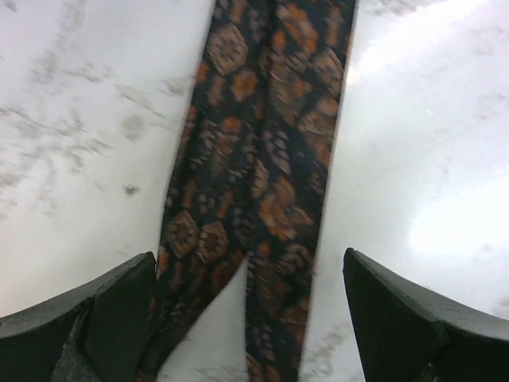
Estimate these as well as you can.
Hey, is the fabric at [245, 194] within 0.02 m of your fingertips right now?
No.
